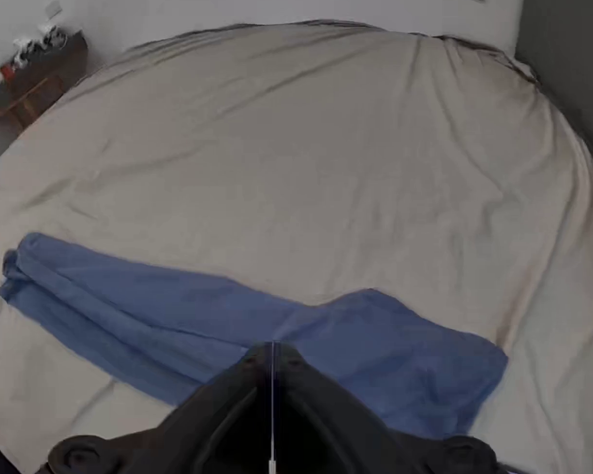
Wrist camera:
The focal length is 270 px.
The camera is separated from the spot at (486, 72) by 64.2 cm.
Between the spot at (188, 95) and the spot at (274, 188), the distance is 41.1 cm.
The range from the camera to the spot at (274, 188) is 37.1 cm.
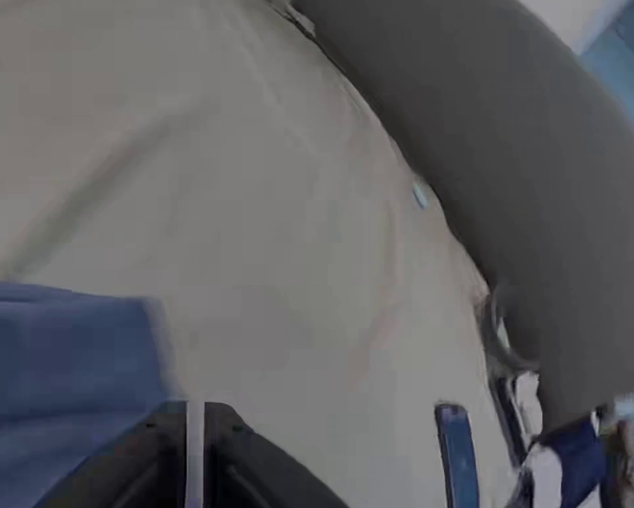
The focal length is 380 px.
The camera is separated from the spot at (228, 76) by 50.3 cm.
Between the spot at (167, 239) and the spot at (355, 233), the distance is 29.1 cm.
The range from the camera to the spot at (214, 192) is 33.9 cm.
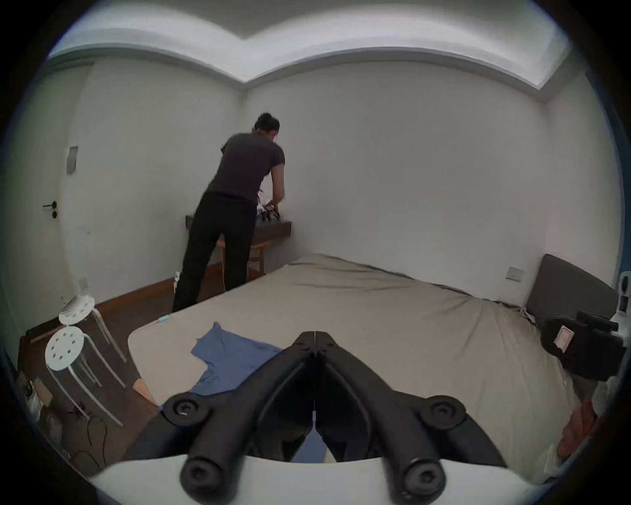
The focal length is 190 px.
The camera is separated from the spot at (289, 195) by 166.7 cm.
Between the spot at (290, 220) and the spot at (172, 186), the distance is 122.7 cm.
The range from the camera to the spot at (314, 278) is 113.2 cm.
